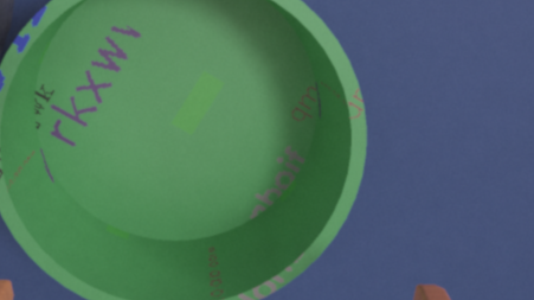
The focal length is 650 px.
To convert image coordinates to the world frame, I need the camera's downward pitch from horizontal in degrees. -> 68 deg
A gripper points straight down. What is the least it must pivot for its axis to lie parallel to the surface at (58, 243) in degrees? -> 1 deg
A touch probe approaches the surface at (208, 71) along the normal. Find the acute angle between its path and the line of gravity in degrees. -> 0 deg
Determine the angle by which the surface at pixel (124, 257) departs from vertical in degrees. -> 3 deg
